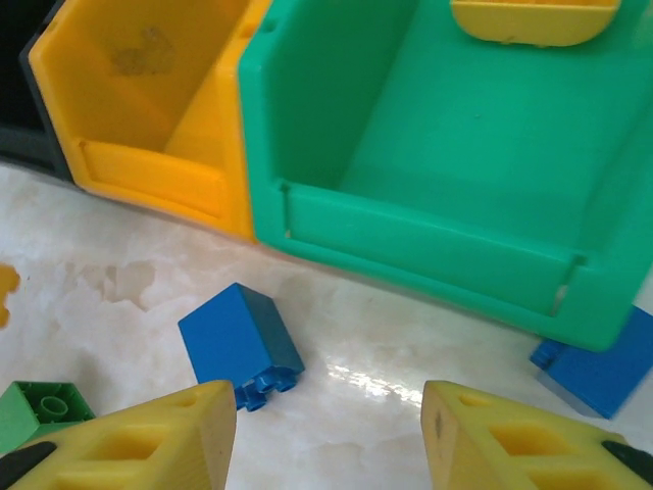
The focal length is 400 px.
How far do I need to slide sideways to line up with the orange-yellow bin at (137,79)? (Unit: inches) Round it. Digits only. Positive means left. 4
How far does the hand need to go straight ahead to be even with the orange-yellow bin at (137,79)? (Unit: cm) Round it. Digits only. 16
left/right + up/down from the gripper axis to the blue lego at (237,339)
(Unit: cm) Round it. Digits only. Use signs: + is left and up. [4, -3]
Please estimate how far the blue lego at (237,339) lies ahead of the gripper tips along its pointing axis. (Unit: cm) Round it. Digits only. 6
